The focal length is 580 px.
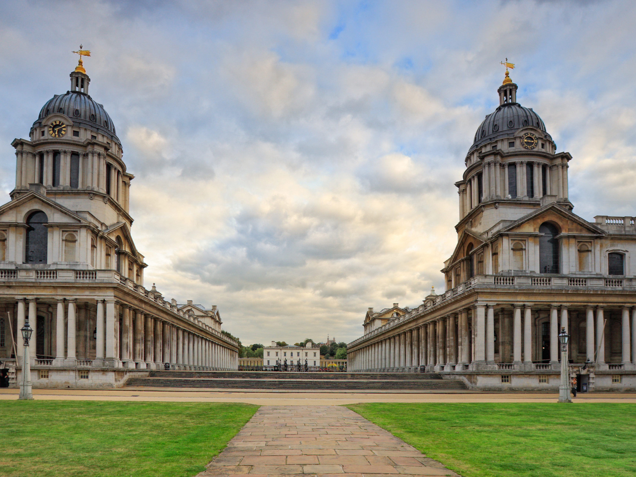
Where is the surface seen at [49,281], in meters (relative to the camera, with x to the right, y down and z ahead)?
(-23.00, 3.68, 49.31)

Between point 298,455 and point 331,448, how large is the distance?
1323mm

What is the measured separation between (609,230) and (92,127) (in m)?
58.0

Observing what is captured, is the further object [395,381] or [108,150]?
[108,150]

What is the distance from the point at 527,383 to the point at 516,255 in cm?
1420

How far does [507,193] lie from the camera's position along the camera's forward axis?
6606cm

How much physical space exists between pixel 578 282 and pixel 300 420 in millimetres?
40176

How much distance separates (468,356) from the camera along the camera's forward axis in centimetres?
5686

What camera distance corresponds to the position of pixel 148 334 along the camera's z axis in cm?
6105

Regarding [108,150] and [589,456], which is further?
[108,150]

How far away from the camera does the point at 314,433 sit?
58.3 ft

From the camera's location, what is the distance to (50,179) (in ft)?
208

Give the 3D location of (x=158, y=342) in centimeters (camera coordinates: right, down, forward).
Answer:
(-1830, 1194, 6630)

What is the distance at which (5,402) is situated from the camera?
2918 centimetres

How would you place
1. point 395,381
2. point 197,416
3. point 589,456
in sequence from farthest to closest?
point 395,381, point 197,416, point 589,456

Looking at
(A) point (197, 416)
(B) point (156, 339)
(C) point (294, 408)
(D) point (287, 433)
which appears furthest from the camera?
(B) point (156, 339)

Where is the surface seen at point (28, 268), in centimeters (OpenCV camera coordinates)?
(-2722, 280, 5420)

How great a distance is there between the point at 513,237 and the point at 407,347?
27.2 m

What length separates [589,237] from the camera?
192 ft

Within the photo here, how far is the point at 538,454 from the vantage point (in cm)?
1468

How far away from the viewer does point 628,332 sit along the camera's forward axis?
52.4 m

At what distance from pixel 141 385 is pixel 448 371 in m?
27.0

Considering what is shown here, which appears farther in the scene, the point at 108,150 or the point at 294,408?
the point at 108,150
